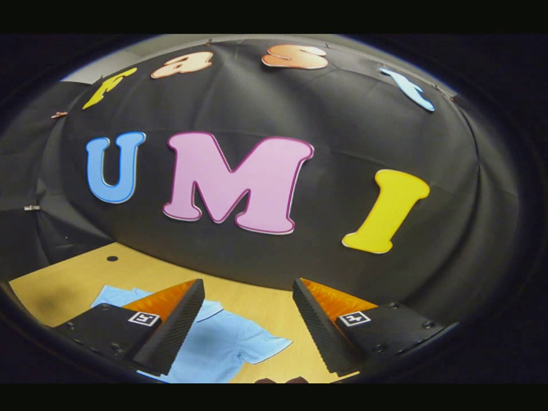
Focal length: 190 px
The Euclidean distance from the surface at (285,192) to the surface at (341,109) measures 27.6 centimeters.
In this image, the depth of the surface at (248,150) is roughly 42.2 centimeters.
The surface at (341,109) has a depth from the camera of 36.1 centimeters.
